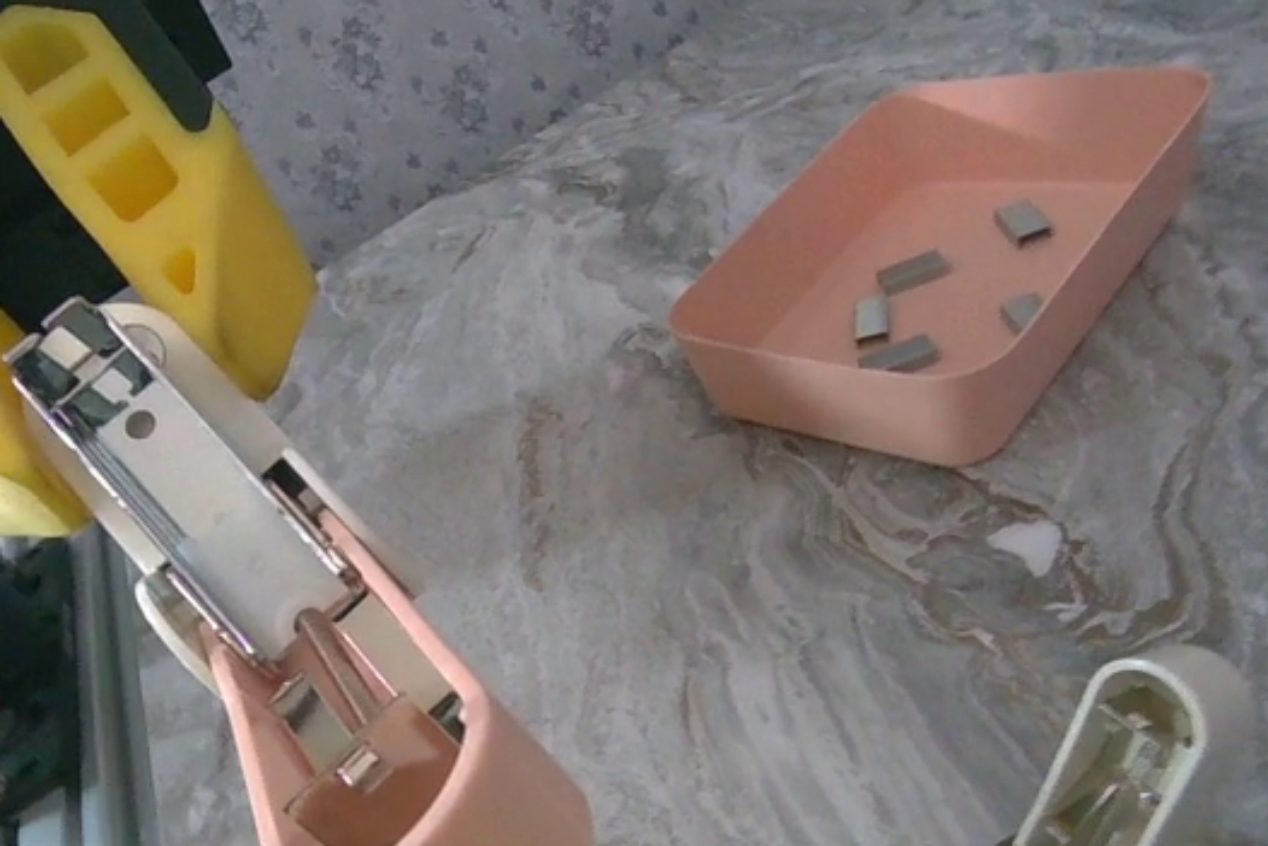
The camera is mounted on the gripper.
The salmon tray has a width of 18.9 centimeters.
